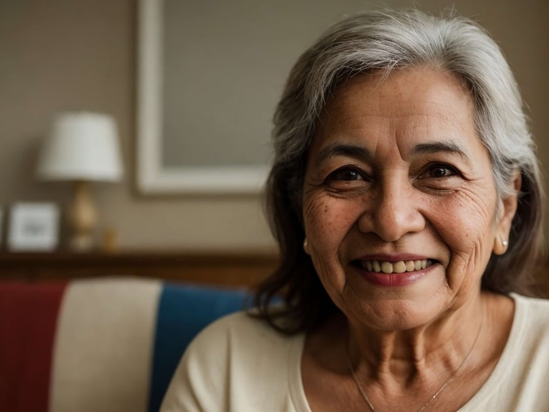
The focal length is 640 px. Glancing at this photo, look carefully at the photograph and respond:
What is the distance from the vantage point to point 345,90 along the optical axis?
3.69 ft

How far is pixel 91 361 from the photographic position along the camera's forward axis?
1.57 m

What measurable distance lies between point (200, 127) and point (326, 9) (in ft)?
3.04

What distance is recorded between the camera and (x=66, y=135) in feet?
10.8

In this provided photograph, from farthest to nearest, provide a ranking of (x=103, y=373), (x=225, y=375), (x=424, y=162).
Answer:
1. (x=103, y=373)
2. (x=225, y=375)
3. (x=424, y=162)

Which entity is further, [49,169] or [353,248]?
[49,169]

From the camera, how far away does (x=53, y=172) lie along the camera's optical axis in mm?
3263

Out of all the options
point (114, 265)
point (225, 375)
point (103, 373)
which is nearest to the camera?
point (225, 375)

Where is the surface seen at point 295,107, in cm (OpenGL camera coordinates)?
(4, 19, -121)

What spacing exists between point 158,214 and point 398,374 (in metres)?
2.54

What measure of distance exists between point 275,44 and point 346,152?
2467 mm

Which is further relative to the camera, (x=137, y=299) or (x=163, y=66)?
(x=163, y=66)

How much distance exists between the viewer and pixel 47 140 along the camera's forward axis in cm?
337

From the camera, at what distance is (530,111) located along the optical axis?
315 cm

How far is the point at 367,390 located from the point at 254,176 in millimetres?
2310

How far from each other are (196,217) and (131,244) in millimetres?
405

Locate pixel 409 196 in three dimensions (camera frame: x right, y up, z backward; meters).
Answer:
(0.23, 0.02, -1.06)

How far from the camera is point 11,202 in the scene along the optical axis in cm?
374

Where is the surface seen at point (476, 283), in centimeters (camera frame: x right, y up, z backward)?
(38, -14, -117)

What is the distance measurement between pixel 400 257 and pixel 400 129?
21cm

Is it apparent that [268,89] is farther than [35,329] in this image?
Yes

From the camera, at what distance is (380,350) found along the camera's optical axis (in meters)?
1.21

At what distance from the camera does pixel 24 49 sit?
374cm
